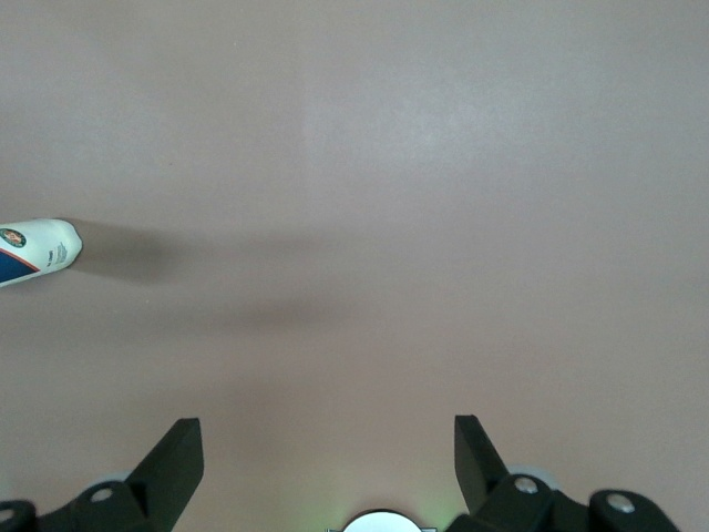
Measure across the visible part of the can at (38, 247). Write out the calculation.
Actual size: about 7.3 cm
Edge pixels: (35, 219), (42, 274)
Apparent size = sqrt((42 - 35)^2 + (274 - 219)^2) = 55 px
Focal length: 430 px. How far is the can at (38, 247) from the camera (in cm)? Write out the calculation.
Distance = focal length * actual size / apparent size = 430 * 7.3 / 55 = 57.1 cm
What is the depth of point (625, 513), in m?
0.091
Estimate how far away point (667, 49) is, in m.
0.552
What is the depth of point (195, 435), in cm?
14.7
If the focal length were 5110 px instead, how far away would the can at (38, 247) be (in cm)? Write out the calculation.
Distance = focal length * actual size / apparent size = 5110 * 7.3 / 55 = 678.2 cm
